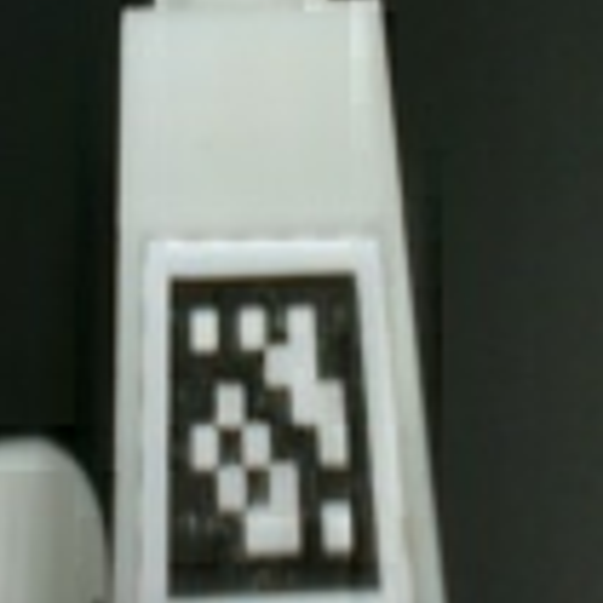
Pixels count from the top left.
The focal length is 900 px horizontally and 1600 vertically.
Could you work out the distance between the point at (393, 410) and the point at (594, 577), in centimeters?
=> approx. 5.3 centimeters
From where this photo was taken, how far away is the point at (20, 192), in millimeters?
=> approx. 138 millimeters
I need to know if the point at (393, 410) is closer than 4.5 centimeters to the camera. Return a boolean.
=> false
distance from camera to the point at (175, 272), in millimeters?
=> approx. 88 millimeters
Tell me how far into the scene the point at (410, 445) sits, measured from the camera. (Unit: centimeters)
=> approx. 8.4 centimeters
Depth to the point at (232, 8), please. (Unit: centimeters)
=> approx. 9.8 centimeters
